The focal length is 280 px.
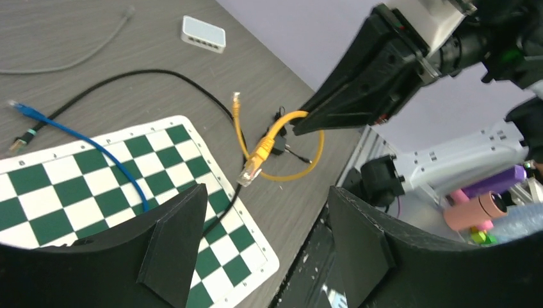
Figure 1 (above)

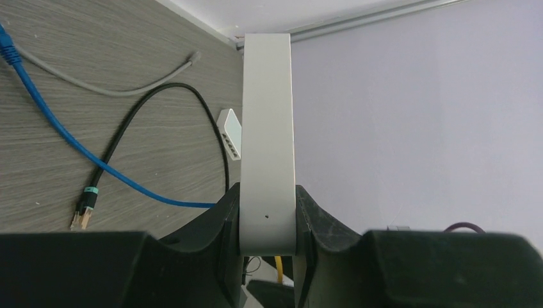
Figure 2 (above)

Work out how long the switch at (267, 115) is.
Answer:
The real-world length of the switch at (267, 115) comes to approximately 10.1 cm.
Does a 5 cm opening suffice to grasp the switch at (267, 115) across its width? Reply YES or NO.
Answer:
YES
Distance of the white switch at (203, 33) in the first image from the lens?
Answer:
The white switch at (203, 33) in the first image has a depth from the camera of 67.1 cm.
